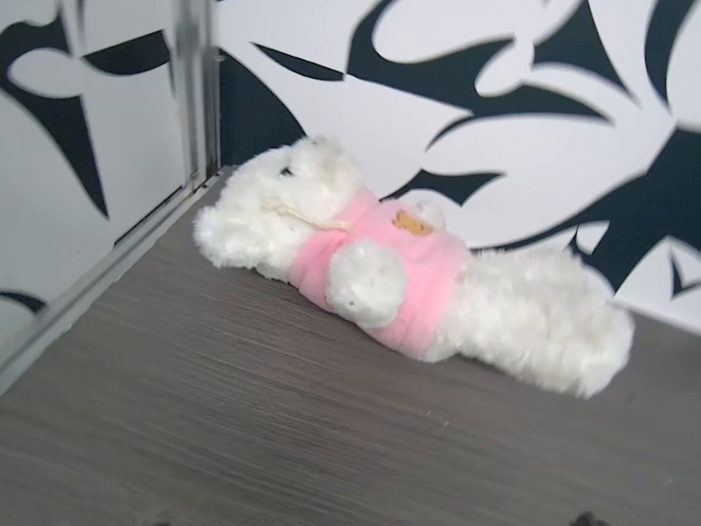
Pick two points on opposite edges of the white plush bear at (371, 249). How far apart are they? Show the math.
Physical size ≈ 29.3 cm
Edge pixels: (227, 182), (622, 366)
Size in the image = √((622 - 227)² + (366 - 182)²) = 436 px
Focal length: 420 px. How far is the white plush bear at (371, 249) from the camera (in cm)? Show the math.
Distance = focal length · physical size / size in the image = 420 · 29.3 / 436 = 28.2 cm
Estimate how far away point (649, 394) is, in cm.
39.1
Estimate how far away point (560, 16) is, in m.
0.38
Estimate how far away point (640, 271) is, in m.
0.51
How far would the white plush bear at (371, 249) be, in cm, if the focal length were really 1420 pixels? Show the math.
Distance = focal length · physical size / size in the image = 1420 · 29.3 / 436 = 95.4 cm
